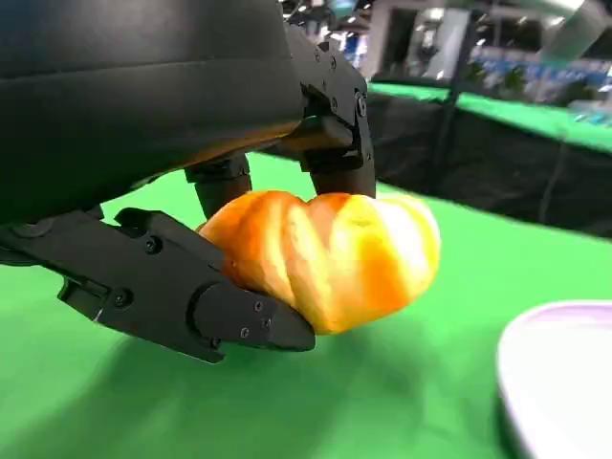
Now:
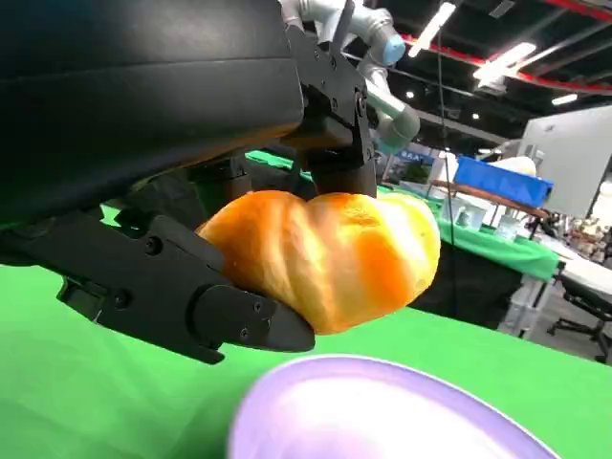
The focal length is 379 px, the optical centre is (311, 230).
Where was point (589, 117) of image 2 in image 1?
out of view
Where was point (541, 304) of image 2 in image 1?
out of view
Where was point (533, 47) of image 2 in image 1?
out of view
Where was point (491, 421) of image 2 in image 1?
out of view
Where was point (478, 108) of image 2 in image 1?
out of view
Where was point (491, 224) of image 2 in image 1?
out of view
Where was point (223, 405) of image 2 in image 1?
[458, 357]
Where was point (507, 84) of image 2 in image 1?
out of view
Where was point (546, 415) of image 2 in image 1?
out of view
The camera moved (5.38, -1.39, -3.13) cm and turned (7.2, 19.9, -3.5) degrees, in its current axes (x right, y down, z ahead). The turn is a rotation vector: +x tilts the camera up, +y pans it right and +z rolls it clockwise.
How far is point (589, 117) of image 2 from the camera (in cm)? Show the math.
Same point in image 1: out of view, so can't triangulate
Estimated depth ≈ 119.9 cm
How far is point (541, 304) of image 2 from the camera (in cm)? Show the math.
Same point in image 1: out of view, so can't triangulate
Estimated depth ≈ 91.3 cm
